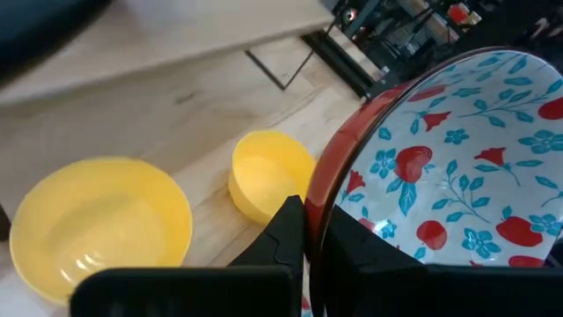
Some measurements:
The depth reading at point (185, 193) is 0.31 m.
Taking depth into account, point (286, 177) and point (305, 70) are 0.28 m apart.
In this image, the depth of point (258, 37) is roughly 0.27 m.
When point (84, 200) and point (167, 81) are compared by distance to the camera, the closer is point (84, 200).
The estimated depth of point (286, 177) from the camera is 0.38 m.
